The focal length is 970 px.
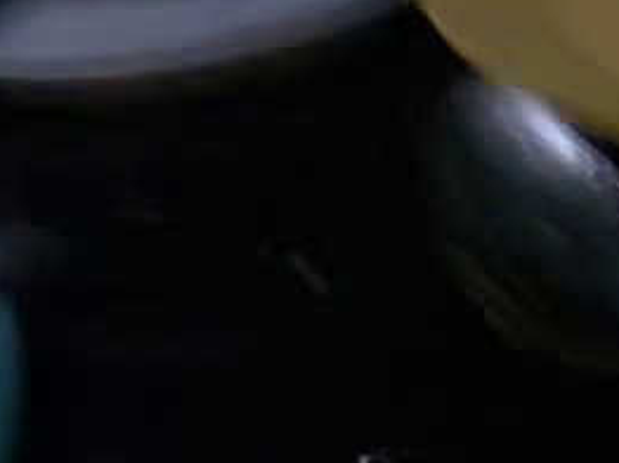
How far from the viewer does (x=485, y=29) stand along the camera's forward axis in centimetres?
26.1

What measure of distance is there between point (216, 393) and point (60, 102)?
0.133 meters

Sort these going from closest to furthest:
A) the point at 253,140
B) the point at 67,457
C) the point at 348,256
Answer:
1. the point at 67,457
2. the point at 348,256
3. the point at 253,140

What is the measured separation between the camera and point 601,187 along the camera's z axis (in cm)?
18.3

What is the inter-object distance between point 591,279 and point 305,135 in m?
0.097

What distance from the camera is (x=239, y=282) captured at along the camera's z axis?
0.677 feet

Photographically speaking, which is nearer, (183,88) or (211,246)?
(211,246)

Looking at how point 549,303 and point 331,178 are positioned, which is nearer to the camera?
point 549,303

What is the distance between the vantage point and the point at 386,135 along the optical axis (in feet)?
0.809

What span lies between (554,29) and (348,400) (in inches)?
5.60

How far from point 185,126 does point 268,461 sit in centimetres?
12.6

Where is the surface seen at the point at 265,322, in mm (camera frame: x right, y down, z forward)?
(-9, 19, 195)

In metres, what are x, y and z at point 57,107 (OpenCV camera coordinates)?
(-0.074, -0.036, 0.276)

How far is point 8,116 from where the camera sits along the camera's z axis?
0.273 metres

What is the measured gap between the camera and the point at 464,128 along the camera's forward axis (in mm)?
210

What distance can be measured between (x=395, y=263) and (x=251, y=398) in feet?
0.154

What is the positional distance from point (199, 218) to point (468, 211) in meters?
0.065

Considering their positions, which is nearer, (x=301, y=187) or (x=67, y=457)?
(x=67, y=457)

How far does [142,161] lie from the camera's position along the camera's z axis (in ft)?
0.822

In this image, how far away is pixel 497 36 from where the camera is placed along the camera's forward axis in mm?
259

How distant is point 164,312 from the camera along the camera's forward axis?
0.199 m

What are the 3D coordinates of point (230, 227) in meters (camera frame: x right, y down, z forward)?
(-0.019, -0.001, 0.223)

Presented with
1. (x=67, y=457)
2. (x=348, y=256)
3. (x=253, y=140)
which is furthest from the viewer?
(x=253, y=140)
